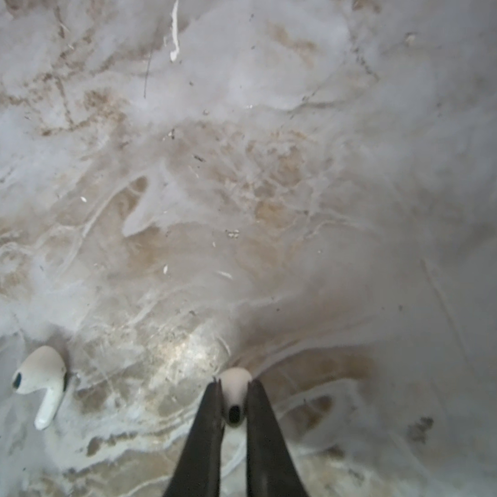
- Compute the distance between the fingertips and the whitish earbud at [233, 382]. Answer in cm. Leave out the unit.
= 0.7
